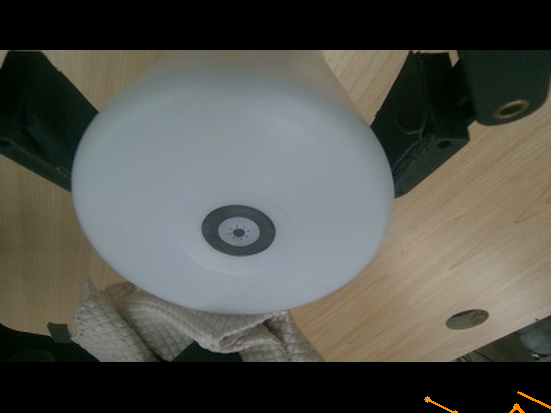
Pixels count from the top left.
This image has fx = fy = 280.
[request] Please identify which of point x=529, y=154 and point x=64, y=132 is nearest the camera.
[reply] Point x=64, y=132
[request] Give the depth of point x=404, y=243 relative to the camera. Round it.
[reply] 26 cm
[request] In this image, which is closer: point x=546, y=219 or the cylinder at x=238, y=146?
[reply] The cylinder at x=238, y=146
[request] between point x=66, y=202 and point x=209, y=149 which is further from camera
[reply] Point x=66, y=202
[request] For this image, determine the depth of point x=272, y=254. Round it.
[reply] 7 cm
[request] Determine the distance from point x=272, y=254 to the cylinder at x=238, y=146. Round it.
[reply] 3 cm
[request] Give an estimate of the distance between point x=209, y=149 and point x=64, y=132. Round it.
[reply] 4 cm
